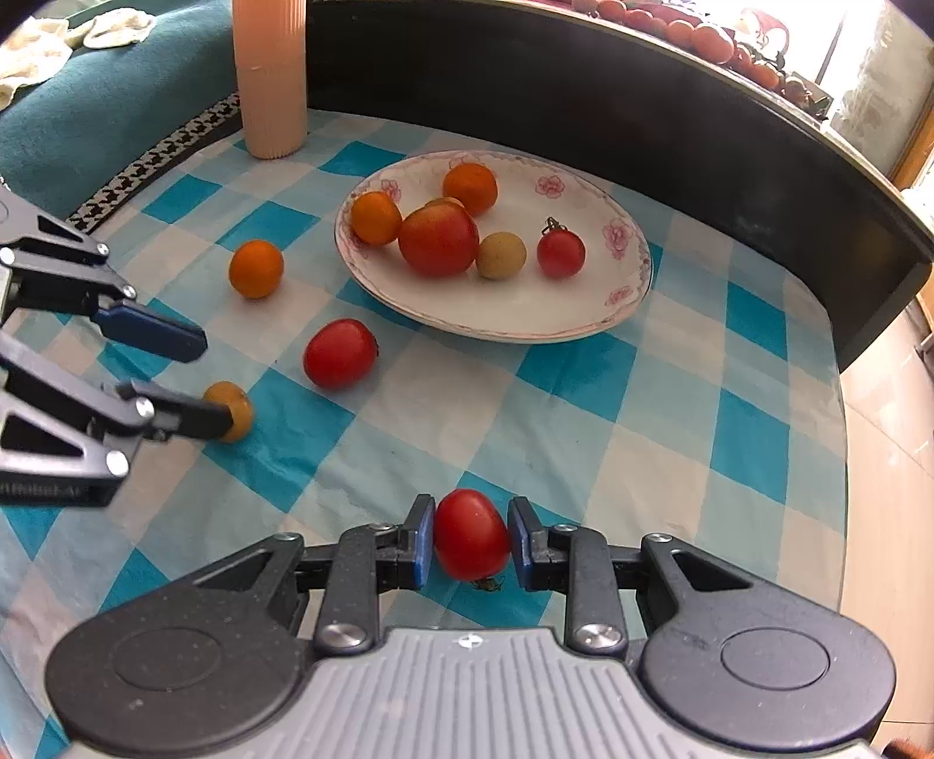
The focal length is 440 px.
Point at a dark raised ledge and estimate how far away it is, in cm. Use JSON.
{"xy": [641, 117], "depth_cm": 26.2}
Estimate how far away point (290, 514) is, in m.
0.17
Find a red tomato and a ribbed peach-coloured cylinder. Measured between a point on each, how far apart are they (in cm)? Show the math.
Red tomato: at (469, 543), depth ≈ 13.2 cm
Ribbed peach-coloured cylinder: at (271, 75), depth ≈ 24.0 cm
Offset across the image ≈ 33.9 cm
Depth offset = 24.0 − 13.2 = 10.8 cm
Straight-line distance = √(offset across the image² + depth offset²) = √(33.9² + 10.8²) = 35.6 cm
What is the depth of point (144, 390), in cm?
11.8
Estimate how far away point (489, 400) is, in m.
0.21
